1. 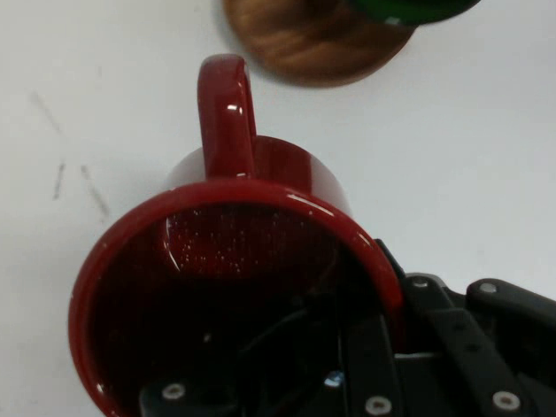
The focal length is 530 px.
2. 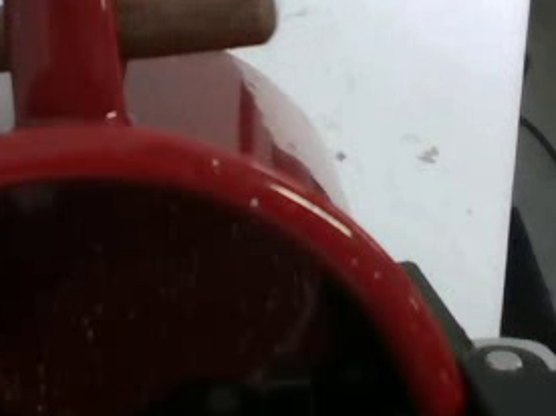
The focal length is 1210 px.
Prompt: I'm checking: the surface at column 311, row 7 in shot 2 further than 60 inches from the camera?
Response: No.

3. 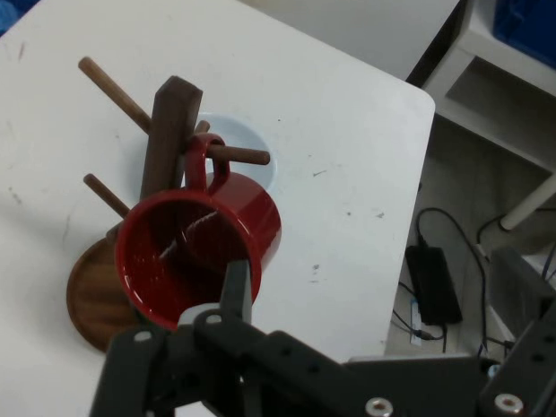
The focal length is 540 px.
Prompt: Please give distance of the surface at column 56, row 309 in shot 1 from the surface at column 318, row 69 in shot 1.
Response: 9.5 inches or so.

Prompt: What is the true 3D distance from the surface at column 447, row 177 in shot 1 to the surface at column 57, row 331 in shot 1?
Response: That's roughly 11.1 inches.

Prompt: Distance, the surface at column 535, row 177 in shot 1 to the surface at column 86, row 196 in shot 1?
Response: The distance is about 12.2 inches.

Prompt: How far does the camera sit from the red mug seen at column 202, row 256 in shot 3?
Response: Maybe 17.2 inches.

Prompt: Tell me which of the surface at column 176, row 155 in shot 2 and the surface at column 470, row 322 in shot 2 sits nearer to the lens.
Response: The surface at column 176, row 155 in shot 2 is closer to the camera.

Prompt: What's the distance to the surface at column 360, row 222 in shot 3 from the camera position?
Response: Its depth is about 28.3 inches.

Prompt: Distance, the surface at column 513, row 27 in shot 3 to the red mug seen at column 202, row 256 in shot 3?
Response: They're about 41.3 inches apart.

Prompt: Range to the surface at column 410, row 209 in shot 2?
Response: 21.7 inches, roughly.

